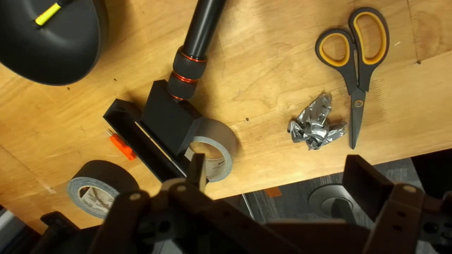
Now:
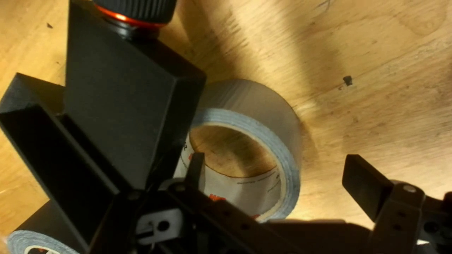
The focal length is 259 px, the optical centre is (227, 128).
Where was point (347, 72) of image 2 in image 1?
[247, 116]
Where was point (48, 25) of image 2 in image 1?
[114, 79]
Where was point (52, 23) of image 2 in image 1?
[117, 78]
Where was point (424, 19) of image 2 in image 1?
[271, 103]
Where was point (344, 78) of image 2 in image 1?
[245, 118]
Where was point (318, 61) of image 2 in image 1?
[236, 111]
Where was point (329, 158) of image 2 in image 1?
[242, 148]
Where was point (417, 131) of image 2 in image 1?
[273, 140]
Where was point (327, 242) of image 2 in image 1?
on the gripper
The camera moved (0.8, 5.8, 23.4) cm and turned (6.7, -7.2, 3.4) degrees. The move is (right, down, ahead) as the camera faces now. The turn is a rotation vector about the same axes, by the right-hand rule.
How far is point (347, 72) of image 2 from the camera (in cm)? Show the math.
Match in image 1: (247, 116)
Lens distortion: small
With the camera's turn undone = (247, 116) rotated by (-6.7, 7.2, -3.4) degrees = (280, 144)
Parallax in y = 144 - 72 = 72 px
Pixels from centre = 144 - 128 = 16 px
Depth = (focal length * move down - pixels from centre * move ahead) / parallax = (259 * 5.8 - 16 * 23.4) / 72 = (1502.2 - 374.4) / 72 = 1127.8 / 72 = 15.7 cm
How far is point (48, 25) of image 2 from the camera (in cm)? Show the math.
Match in image 1: (114, 79)
Lens distortion: small
With the camera's turn undone = (114, 79) rotated by (-6.7, 7.2, -3.4) degrees = (150, 117)
Parallax in x = 150 - 48 = 102 px
Pixels from centre = 150 - 227 = -77 px
Depth = (focal length * move right - pixels from centre * move ahead) / parallax = (259 * 0.8 - (-77) * 23.4) / 102 = (207.2 - (-1801.8)) / 102 = 2009 / 102 = 19.7 cm
